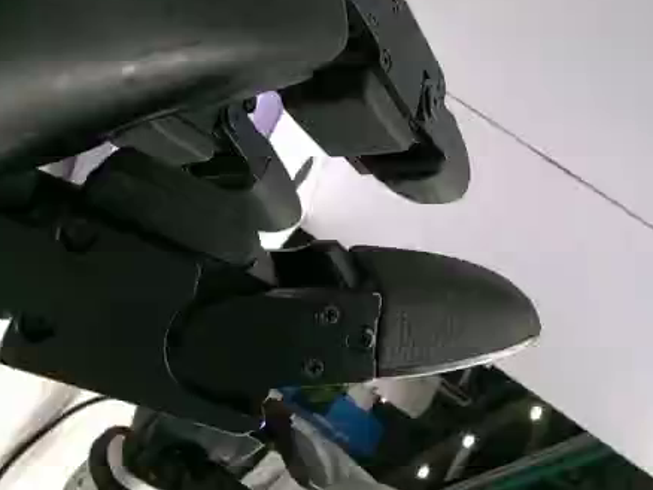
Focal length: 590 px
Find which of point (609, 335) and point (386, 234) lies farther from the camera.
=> point (386, 234)
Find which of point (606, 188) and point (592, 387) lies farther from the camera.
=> point (592, 387)
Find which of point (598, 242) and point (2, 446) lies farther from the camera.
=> point (598, 242)
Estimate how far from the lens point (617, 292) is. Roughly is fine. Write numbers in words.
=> five hundred ninety-seven millimetres
